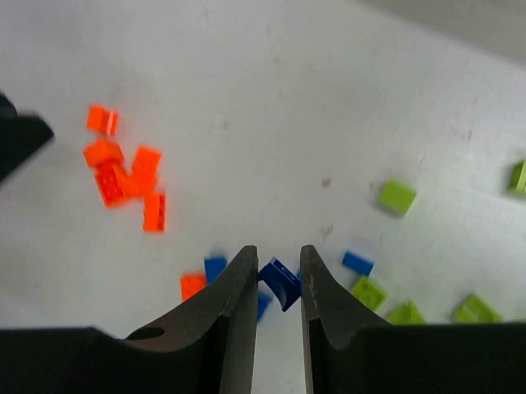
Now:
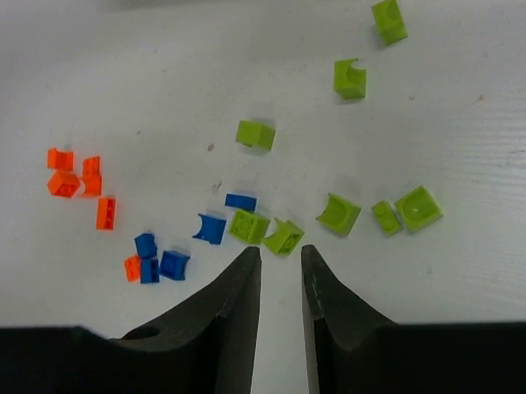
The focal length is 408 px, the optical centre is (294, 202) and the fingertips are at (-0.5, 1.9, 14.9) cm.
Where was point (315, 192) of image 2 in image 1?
[447, 280]
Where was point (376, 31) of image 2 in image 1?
out of view
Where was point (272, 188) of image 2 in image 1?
[396, 258]
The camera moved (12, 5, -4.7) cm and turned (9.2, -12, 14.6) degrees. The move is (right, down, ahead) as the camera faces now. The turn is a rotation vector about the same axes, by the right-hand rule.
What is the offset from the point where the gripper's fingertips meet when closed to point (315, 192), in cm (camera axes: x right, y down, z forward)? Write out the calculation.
Same point in image 1: (447, 280)
Lens distortion: small
With the camera's turn undone = (447, 280) rotated by (-9.2, 12, -14.6) degrees = (590, 303)
Parallax in x = 590 - 315 = 275 px
Pixels from centre = 590 - 294 = 296 px
Depth = (focal length · move right - pixels from centre · move ahead) / parallax = (408 · 12 - 296 · (-4.7)) / 275 = (4896 - (-1391.2)) / 275 = 6287.2 / 275 = 22.9 cm
Right of the camera = (x - centre x) · depth / focal length = (315 - 294) · 22.9 / 408 = 1.2 cm
Down from the camera = (y - centre y) · depth / focal length = (192 - 202) · 22.9 / 408 = -0.6 cm
From the fingertips = (right, down, depth) - fingertips = (1.2, -0.6, 22.9) - (-0.5, 1.9, 14.9) = (1.7, -2.5, 8.0) cm
Would the fingertips close on that exact spot? no
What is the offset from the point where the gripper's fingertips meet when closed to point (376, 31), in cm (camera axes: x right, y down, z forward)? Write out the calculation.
Same point in image 1: out of view, so can't triangulate
Depth by eye ≈ 22.3 cm
Right of the camera = (x - centre x) · depth / focal length = (376 - 294) · 22.3 / 408 = 4.5 cm
Down from the camera = (y - centre y) · depth / focal length = (31 - 202) · 22.3 / 408 = -9.3 cm
From the fingertips = (right, down, depth) - fingertips = (4.5, -9.3, 22.3) - (-0.5, 1.9, 14.9) = (5.0, -11.2, 7.4) cm
Would the fingertips close on that exact spot? no
